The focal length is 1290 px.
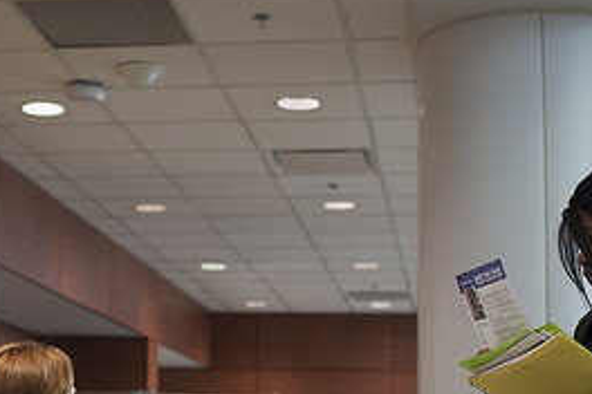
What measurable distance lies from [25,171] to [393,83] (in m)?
2.82

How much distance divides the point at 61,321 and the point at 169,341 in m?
2.04

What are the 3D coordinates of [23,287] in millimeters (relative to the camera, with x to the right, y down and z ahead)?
(-1902, 633, 8866)

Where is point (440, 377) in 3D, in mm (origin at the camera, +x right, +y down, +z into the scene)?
(562, 706, 5072)

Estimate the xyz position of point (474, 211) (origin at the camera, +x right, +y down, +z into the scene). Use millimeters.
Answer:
(691, 59, 5108)

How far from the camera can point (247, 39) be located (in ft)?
19.0

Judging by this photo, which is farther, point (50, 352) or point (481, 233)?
point (481, 233)

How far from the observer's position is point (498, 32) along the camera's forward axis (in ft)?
17.2

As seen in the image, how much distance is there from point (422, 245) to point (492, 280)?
3201 millimetres

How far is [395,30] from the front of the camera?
5.72 meters

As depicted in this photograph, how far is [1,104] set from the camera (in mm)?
6719

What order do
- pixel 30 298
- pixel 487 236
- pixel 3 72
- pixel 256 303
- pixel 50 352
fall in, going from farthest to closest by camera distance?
pixel 256 303
pixel 30 298
pixel 3 72
pixel 487 236
pixel 50 352

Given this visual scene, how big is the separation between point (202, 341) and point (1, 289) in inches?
219

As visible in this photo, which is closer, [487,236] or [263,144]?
[487,236]

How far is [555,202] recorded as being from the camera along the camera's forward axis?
16.5 feet

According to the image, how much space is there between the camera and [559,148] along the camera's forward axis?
5.07m

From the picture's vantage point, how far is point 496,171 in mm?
5106

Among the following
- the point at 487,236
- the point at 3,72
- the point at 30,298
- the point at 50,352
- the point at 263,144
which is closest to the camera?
the point at 50,352

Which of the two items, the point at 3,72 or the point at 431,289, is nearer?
the point at 431,289

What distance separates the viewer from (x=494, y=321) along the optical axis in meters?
2.20

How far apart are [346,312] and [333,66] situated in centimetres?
879

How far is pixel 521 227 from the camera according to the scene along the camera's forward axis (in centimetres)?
503

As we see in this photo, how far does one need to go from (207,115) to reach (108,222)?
3.02 m
